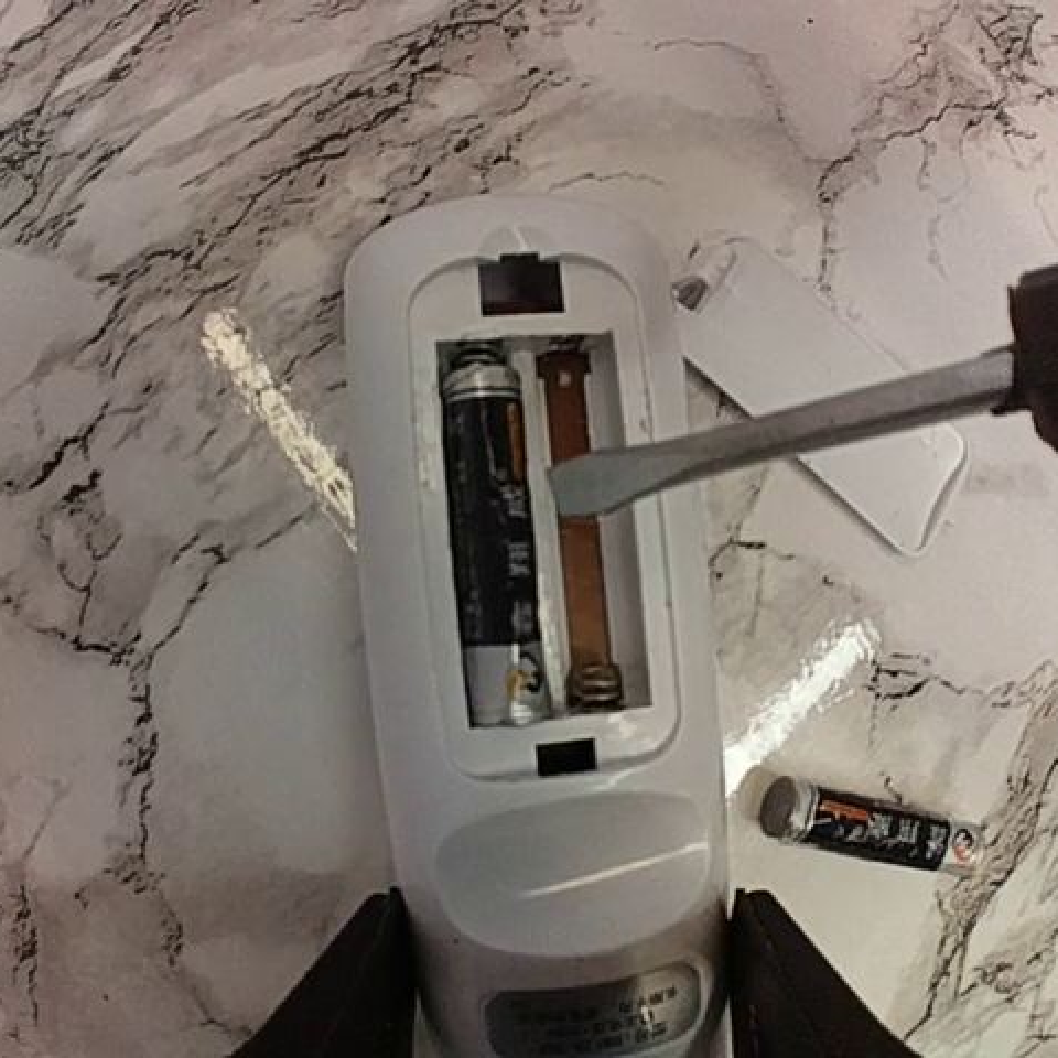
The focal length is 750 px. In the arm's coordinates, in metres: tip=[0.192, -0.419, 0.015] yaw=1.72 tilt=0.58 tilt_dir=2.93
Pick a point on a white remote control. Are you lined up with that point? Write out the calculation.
White remote control: at (556, 862)
Going straight down, the gripper lands at: (570, 931)
Offset right in the image ≈ -0.005 m
Offset up in the image ≈ 0.015 m
Image right, in the arm's axes = (cos(yaw), sin(yaw)) = (cos(1.72), sin(1.72)) = (-0.149, 0.989)
Image up, in the arm's axes = (-sin(yaw), cos(yaw)) = (-0.989, -0.149)
Move = offset right * image right + offset up * image up = -0.005 * (-0.149, 0.989) + 0.015 * (-0.989, -0.149) = (-0.014, -0.007) m
New position = tip + move = (0.192, -0.419) + (-0.014, -0.007) = (0.178, -0.426) m
Length of the move = sqrt((-0.014)^2 + (-0.007)^2) = 0.016 m
Lined up (within 0.02 m)? 0.016 < 0.02, so yes
